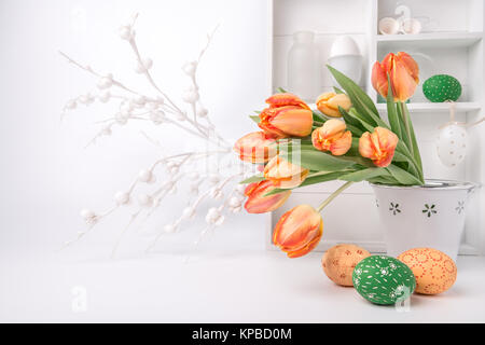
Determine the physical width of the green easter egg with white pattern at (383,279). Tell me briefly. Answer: The green easter egg with white pattern at (383,279): about 0.042 meters.
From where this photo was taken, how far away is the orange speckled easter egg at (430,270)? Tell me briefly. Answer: 0.610 meters from the camera.
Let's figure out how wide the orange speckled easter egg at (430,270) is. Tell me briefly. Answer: Roughly 0.045 meters.
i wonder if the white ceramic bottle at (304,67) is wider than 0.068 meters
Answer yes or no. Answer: No
